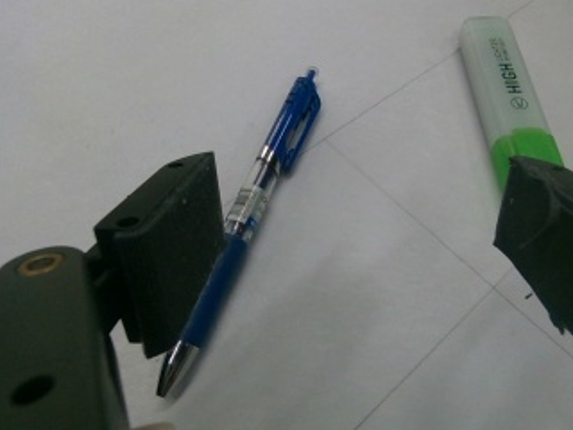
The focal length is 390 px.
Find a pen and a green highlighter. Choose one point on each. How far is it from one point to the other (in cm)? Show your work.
Pen: at (285, 138), depth ≈ 16.2 cm
Green highlighter: at (513, 119), depth ≈ 15.6 cm
Gap across the image ≈ 9.3 cm
Depth gap = 16.2 - 15.6 = 0.6 cm
Distance = √(gap across the image² + depth gap²) = √(9.3² + 0.6²) = 9.3 cm
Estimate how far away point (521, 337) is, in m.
0.12
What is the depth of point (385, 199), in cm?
15.3
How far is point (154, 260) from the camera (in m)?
0.07
